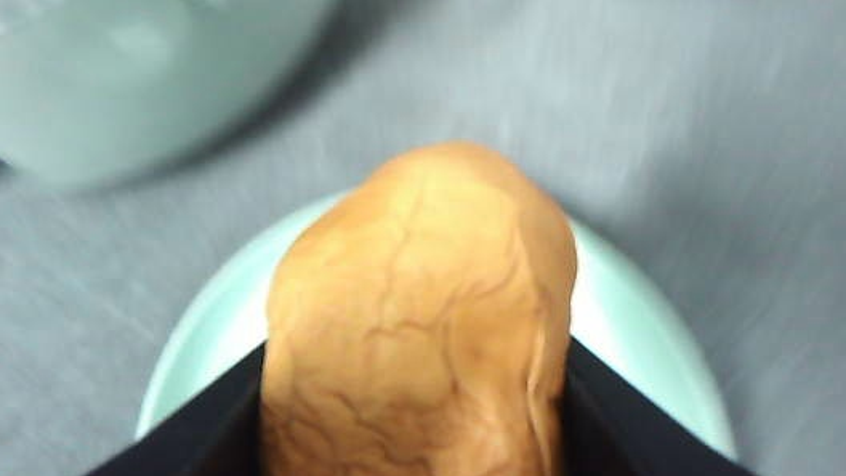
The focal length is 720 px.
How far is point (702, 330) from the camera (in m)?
0.26
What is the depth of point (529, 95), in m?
0.29
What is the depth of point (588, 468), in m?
0.10
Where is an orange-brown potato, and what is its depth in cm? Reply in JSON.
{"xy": [414, 374], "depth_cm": 8.8}
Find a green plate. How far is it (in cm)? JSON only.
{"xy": [624, 318], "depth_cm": 25.2}
